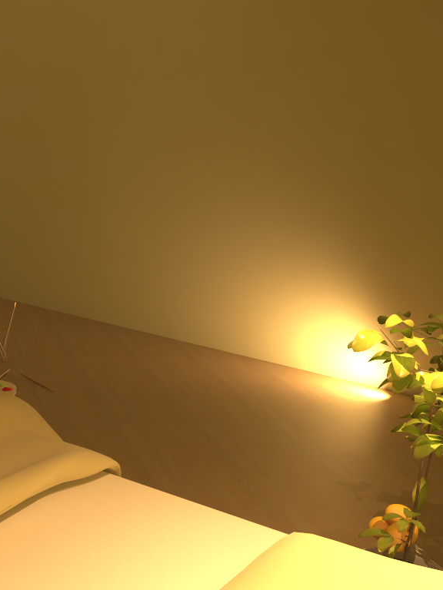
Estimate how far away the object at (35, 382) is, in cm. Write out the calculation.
Endpoints: (20, 373), (53, 391)
Actual size: about 18.8 cm
Size in pixels = sqrt((53 - 20)^2 + (391 - 373)^2) = 38 px
Focal length: about 680 px
Depth = focal length * actual size / size in pixels = 680 * 18.8 / 38 = 336.4 cm
